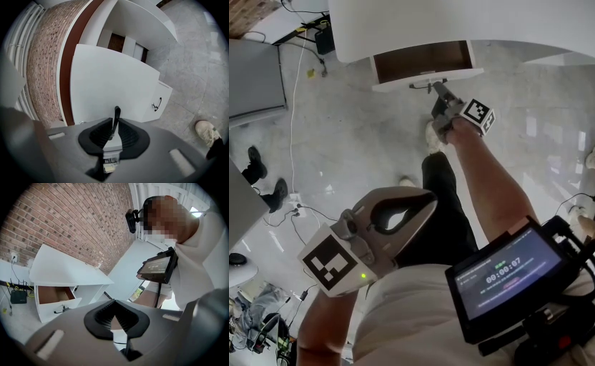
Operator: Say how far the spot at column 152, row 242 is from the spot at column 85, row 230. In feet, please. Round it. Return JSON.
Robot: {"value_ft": 8}
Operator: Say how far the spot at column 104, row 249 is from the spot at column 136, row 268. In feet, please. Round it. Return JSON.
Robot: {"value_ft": 4}
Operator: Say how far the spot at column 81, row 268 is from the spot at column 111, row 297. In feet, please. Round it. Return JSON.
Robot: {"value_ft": 6}
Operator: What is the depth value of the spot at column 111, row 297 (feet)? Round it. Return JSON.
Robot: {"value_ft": 7}
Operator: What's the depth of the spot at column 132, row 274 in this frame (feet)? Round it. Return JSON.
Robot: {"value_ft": 6}
